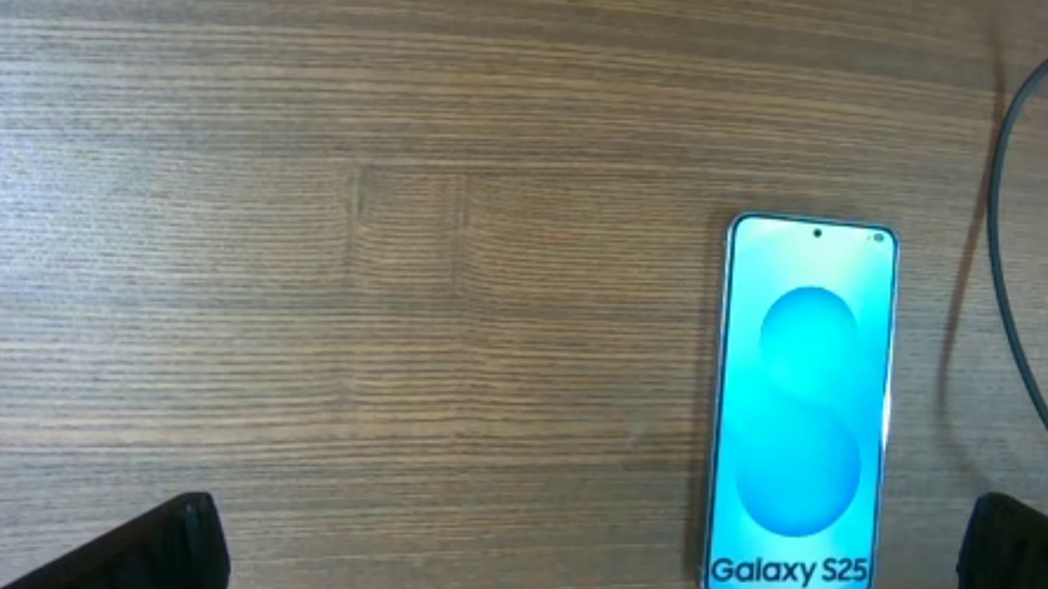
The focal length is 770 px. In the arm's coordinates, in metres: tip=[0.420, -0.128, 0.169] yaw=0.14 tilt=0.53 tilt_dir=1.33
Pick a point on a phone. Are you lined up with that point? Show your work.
Phone: at (813, 269)
Going straight down, the gripper lands at: (488, 373)
Gap right in the image ≈ 0.121 m
Gap up in the image ≈ 0.039 m
Image right, in the arm's axes = (cos(yaw), sin(yaw)) = (cos(0.14), sin(0.14)) = (0.990, 0.140)
Image up, in the arm's axes = (-sin(yaw), cos(yaw)) = (-0.140, 0.990)
Move = gap right × image right + gap up × image up = 0.121 × (0.990, 0.140) + 0.039 × (-0.140, 0.990) = (0.114, 0.056) m
New position = tip + move = (0.420, -0.128) + (0.114, 0.056) = (0.534, -0.072) m
Length of the move = √(0.114² + 0.056²) = 0.127 m
Lined up (within 0.02 m)? 0.127 ≥ 0.02, so no
